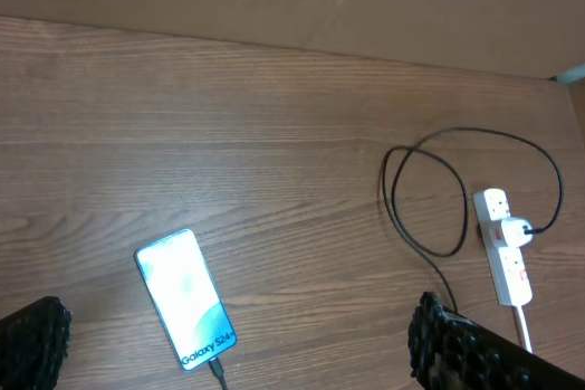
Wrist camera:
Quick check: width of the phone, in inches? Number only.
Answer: 3.0
